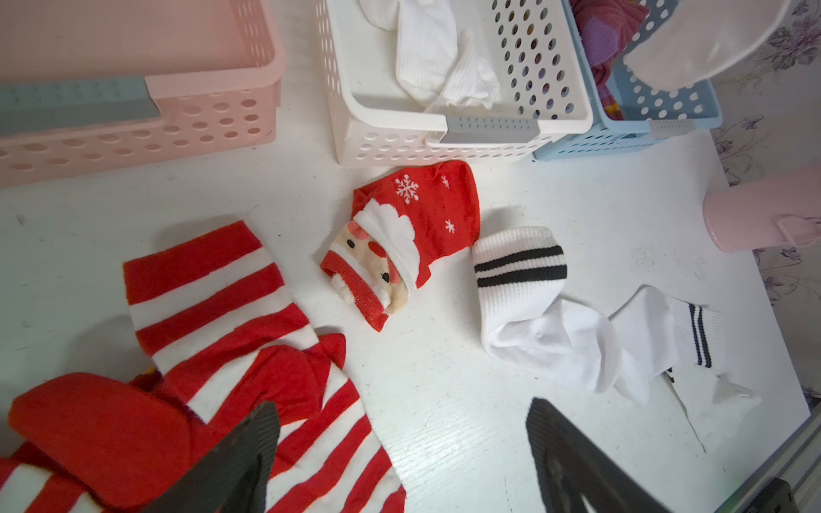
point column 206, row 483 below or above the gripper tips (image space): Below.
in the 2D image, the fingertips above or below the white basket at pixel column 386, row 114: Below.
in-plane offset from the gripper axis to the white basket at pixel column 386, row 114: Left by 1.1cm / up by 8.0cm.
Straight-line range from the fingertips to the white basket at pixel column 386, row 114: 14.7cm.
